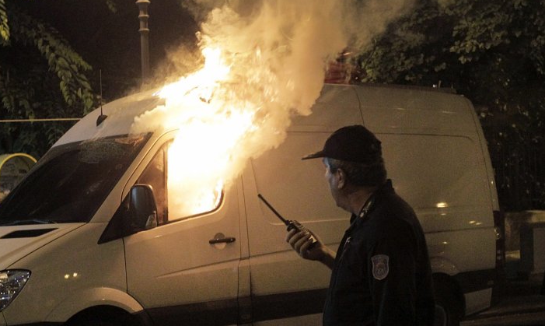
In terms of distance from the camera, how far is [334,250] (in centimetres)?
778

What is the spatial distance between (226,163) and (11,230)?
177 centimetres

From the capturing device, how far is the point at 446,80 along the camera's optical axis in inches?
492

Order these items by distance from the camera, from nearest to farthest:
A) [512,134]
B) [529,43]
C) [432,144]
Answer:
1. [432,144]
2. [529,43]
3. [512,134]

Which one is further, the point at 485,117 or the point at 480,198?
the point at 485,117

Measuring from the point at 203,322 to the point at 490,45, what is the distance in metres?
6.20

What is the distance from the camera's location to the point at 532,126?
43.9ft

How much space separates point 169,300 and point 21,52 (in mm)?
10064

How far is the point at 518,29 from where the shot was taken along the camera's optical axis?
36.9 feet

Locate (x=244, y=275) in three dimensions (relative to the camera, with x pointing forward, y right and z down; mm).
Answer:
(7205, -232, 929)

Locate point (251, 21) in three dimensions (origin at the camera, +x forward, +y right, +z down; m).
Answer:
(7.02, -0.17, -1.14)

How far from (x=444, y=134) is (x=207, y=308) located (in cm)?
337

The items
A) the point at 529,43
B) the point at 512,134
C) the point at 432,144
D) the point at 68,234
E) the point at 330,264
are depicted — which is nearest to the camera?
the point at 330,264

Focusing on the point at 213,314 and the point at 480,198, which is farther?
the point at 480,198

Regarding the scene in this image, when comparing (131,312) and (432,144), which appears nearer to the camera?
(131,312)

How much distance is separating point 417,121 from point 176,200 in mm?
2936

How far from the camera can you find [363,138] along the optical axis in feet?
11.2

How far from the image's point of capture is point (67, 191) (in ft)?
23.1

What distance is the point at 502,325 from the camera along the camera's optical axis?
11.3m

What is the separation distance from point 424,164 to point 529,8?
141 inches

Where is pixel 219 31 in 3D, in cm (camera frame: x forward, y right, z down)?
(715, -43, -107)

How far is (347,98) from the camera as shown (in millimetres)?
8196

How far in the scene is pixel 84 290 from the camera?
20.9 ft
